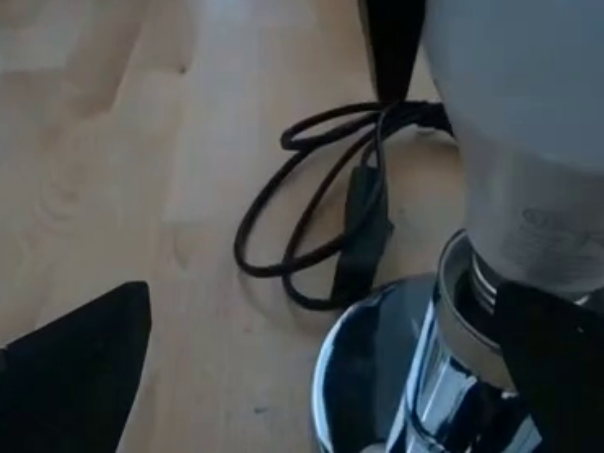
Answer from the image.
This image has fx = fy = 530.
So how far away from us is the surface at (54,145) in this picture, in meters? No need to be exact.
~0.27 m

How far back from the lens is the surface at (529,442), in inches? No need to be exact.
~6 in

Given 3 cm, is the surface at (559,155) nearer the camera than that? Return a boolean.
false

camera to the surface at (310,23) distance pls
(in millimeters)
~357 mm

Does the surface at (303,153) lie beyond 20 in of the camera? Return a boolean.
false

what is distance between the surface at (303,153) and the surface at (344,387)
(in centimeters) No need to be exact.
~13 cm

